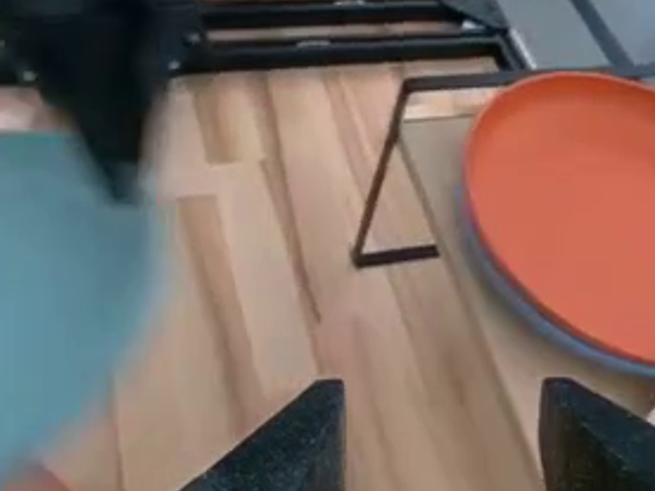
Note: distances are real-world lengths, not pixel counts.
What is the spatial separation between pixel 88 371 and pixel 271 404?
0.947 feet

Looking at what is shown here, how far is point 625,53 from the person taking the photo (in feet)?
7.455

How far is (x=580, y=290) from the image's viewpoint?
38.0cm

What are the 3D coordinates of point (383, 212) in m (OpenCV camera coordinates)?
(0.046, -0.026, 0.623)

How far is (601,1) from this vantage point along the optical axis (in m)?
2.414

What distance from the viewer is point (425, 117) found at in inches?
18.61

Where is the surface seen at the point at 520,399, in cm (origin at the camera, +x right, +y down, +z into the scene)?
(9.6, 7.6, 37.0)

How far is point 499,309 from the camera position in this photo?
39.6 centimetres

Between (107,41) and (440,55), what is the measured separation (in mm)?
518

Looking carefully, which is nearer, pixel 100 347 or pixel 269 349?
pixel 100 347

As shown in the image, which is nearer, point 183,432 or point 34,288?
point 34,288

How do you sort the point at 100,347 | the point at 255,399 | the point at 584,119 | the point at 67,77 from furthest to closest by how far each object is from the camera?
1. the point at 255,399
2. the point at 584,119
3. the point at 67,77
4. the point at 100,347

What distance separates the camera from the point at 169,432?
0.490m

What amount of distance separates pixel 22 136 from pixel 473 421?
0.348 metres

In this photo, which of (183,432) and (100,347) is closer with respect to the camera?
(100,347)

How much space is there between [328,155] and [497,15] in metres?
0.252

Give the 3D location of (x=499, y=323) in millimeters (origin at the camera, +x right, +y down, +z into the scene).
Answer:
(90, 41, 392)

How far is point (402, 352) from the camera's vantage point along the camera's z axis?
55.1cm

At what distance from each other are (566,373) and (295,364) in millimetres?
209

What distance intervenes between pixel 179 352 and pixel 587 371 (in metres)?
0.273

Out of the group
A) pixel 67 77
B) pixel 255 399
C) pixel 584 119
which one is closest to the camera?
pixel 67 77

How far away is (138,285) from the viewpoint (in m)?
0.258

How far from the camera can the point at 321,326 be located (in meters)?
0.553
